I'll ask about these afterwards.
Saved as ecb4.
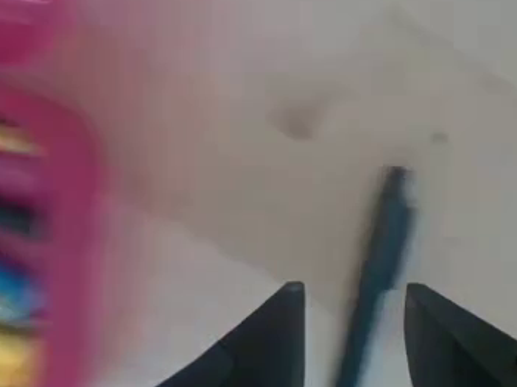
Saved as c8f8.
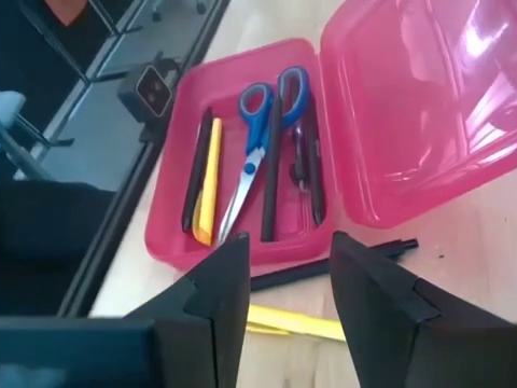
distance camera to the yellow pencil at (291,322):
20.7 cm
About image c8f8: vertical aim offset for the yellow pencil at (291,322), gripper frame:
down: 8.8 cm
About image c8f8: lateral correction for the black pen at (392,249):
right: 7.4 cm
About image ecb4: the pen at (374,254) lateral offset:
right: 1.1 cm
